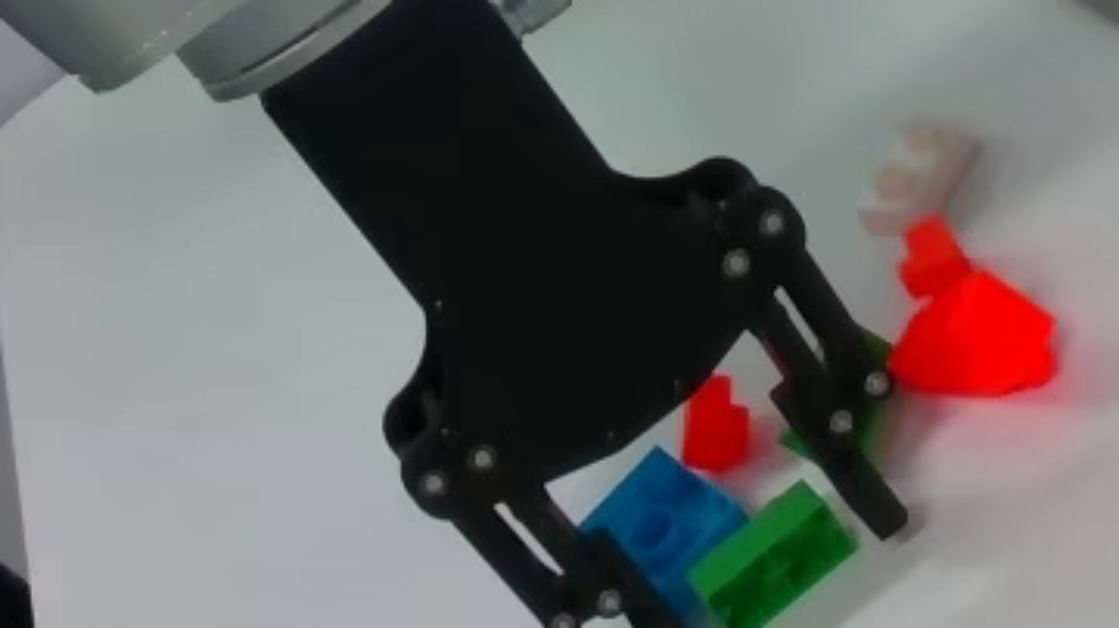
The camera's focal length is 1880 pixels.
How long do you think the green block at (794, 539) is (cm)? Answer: Roughly 3.2 cm.
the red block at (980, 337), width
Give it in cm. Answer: Roughly 3.1 cm.
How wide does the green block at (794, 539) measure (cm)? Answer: Roughly 1.7 cm.
